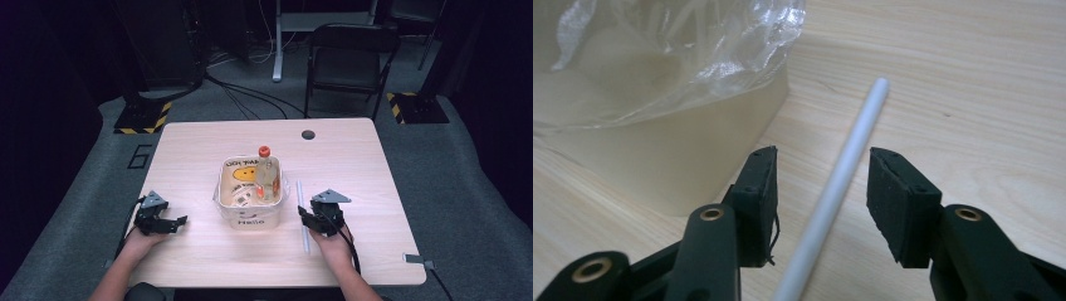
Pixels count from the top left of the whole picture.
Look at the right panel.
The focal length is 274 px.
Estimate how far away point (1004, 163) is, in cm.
16.5
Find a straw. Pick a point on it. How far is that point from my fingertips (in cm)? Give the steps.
Where the fingertips would meet: at (820, 166), depth ≈ 11.2 cm
Straw: at (847, 157), depth ≈ 17.5 cm
Ahead = object depth - fingertip depth = 17.5 - 11.2 = 6.3 cm
Right of the fingertips ≈ 2.2 cm
Down from the fingertips ≈ -0.2 cm
Straight-line distance = sqrt(ahead^2 + right^2 + down^2) = sqrt(6.3^2 + 2.2^2 + (-0.2)^2) = 6.7 cm
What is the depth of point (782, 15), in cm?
13.5
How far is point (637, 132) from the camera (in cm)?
10.7
